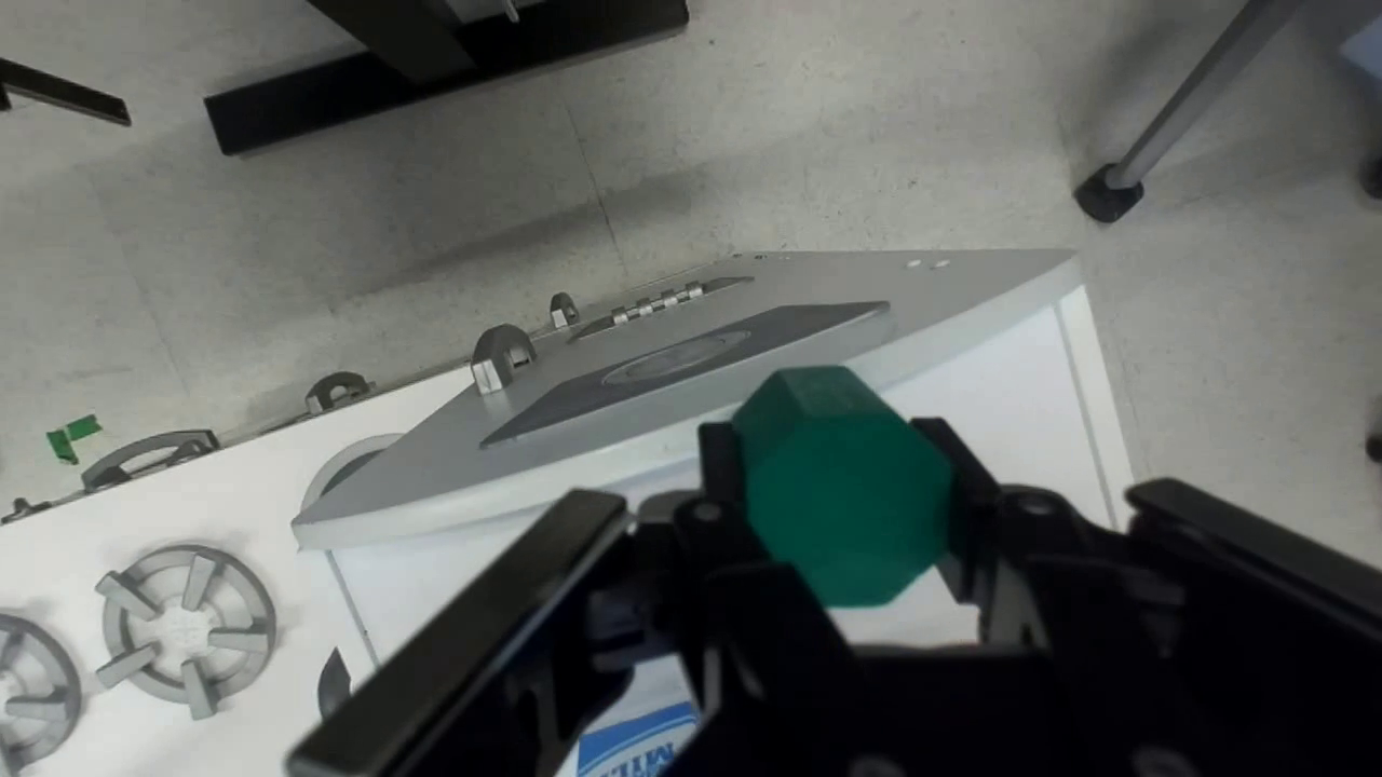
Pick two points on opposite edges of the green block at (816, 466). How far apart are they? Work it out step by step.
True size ≈ 5.0 cm
Edges: (747, 401), (926, 569)
Size in pixels = √((926 − 747)² + (569 − 401)²) = 245 px
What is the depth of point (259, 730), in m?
0.64
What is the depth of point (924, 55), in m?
1.05
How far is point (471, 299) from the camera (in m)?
1.06
